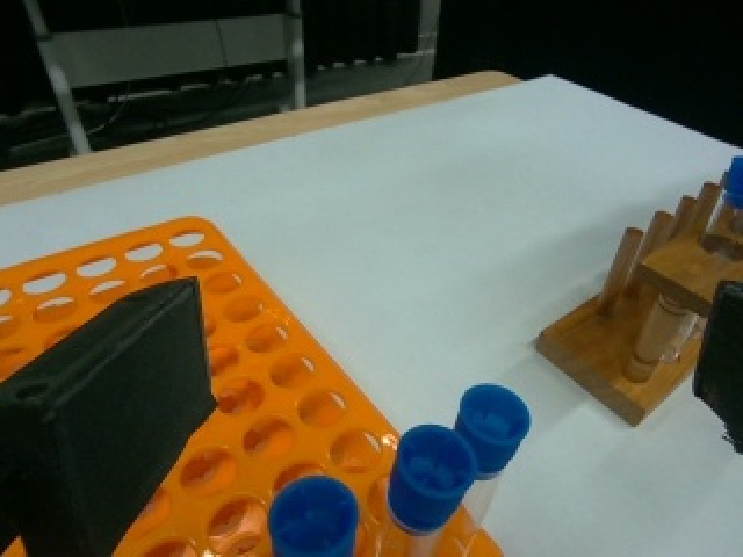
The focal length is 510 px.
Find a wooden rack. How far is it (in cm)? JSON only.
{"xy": [623, 342], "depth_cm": 28.4}
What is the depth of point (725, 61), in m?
0.92
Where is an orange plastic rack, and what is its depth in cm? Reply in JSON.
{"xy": [296, 425], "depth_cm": 18.6}
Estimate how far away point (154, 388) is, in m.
0.07
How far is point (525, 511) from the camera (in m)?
0.22
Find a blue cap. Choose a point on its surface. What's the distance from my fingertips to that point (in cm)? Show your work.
Where the fingertips would meet: pixel (447, 312), depth: about 11.4 cm
Blue cap: pixel (312, 516), depth: about 9.1 cm
Ahead = object depth - fingertip depth = 9.1 - 11.4 = -2.3 cm
Right of the fingertips: about -2.6 cm
Down from the fingertips: about 3.6 cm
Distance = sqrt(ahead^2 + right^2 + down^2) = sqrt((-2.3)^2 + (-2.6)^2 + 3.6^2) = 5.0 cm
